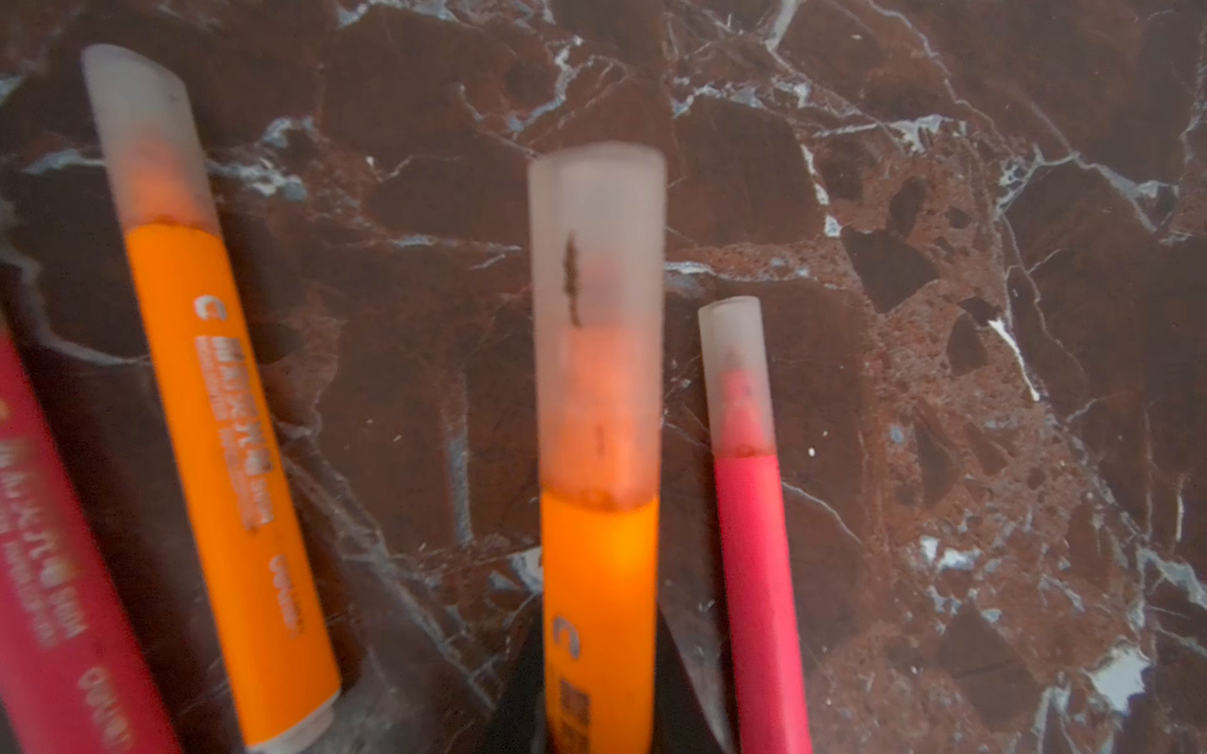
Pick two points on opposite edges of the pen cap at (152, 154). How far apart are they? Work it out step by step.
Physical size: about 3.6 cm
Edges: (128, 50), (169, 223)
Size in the image = sqrt((169 - 128)^2 + (223 - 50)^2) = 178 px
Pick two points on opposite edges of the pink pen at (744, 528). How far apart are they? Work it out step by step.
Physical size: about 1.4 cm
Edges: (721, 531), (784, 524)
Size in the image = sqrt((784 - 721)^2 + (531 - 524)^2) = 63 px
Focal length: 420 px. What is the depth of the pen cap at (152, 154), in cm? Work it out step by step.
Distance = focal length * physical size / size in the image = 420 * 3.6 / 178 = 8.5 cm
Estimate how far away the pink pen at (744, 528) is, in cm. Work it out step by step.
Distance = focal length * physical size / size in the image = 420 * 1.4 / 63 = 9.3 cm
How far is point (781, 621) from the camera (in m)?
0.10
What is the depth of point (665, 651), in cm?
7.4
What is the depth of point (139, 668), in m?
0.08
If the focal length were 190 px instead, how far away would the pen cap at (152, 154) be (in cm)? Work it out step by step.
Distance = focal length * physical size / size in the image = 190 * 3.6 / 178 = 3.8 cm
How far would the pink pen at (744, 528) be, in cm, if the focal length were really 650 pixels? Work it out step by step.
Distance = focal length * physical size / size in the image = 650 * 1.4 / 63 = 14.4 cm
